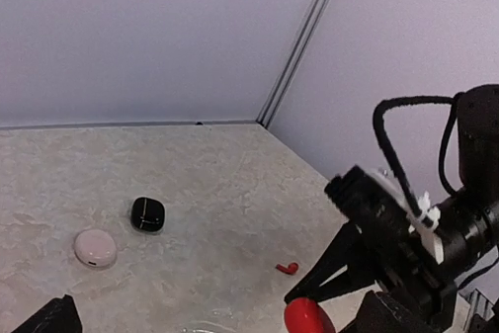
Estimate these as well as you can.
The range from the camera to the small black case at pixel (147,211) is 45 centimetres.
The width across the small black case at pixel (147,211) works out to 4 centimetres.
